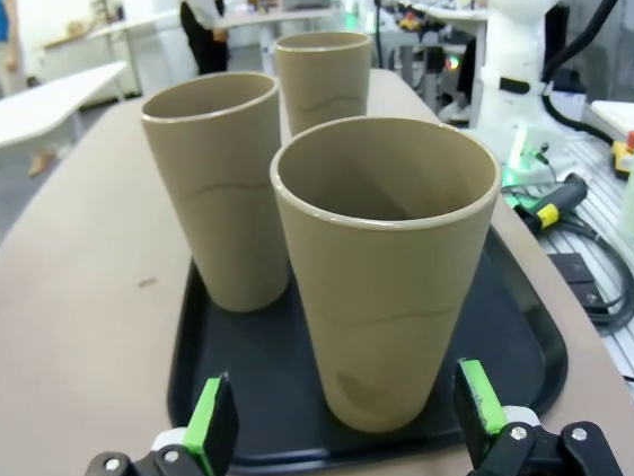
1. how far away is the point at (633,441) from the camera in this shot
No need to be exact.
7 inches.
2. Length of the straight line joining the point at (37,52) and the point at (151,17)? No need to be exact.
81 inches.
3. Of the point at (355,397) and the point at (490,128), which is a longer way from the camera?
The point at (490,128).
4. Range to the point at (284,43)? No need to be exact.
14 inches.
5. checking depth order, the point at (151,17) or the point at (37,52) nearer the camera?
The point at (151,17).
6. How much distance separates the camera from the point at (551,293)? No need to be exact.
12 inches.
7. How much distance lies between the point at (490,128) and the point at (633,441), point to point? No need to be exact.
24 inches.
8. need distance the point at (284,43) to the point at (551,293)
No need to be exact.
12 inches.
